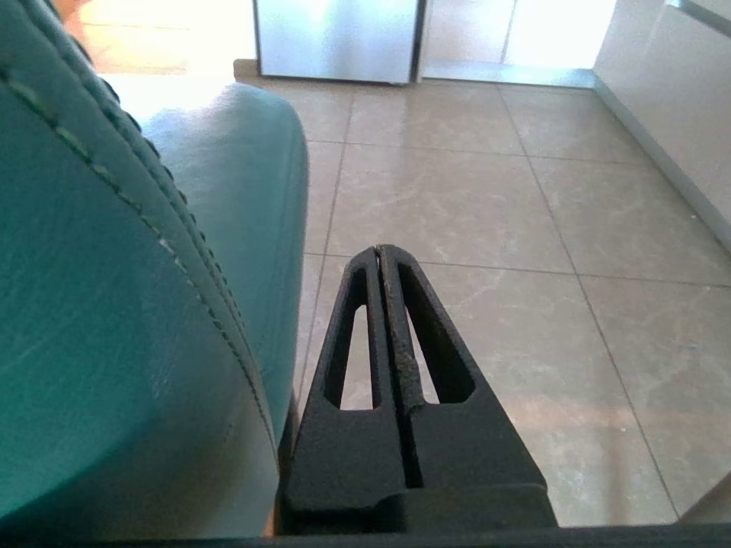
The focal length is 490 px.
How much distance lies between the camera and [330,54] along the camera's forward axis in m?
1.964

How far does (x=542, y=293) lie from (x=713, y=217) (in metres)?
0.560

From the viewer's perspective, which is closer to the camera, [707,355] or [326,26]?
[707,355]

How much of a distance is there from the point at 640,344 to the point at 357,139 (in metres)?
1.055

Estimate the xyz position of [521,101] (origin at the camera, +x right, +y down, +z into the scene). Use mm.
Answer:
(613, -680, 1968)

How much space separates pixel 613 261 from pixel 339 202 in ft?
2.364

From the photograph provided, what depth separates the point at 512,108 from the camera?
1.926 m

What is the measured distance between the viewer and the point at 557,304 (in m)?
1.123

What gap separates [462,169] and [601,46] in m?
0.965

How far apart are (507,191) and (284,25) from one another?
3.657 feet

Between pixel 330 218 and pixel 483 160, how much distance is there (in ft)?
1.953

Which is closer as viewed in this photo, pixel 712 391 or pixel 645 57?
pixel 712 391

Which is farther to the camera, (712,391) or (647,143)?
(647,143)

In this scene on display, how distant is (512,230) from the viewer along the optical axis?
4.340 feet

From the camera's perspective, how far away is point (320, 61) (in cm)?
198.4

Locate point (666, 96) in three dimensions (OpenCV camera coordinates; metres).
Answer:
(0.916, -0.542, 1.536)

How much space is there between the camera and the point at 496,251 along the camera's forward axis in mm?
1256

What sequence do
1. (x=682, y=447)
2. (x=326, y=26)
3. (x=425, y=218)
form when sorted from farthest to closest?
1. (x=326, y=26)
2. (x=425, y=218)
3. (x=682, y=447)

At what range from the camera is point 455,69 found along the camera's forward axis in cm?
208.1

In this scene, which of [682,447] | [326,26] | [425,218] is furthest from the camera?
[326,26]

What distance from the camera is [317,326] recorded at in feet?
3.272

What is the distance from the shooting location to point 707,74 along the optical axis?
4.446ft

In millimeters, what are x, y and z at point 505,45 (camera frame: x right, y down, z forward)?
(567, -925, 2011)
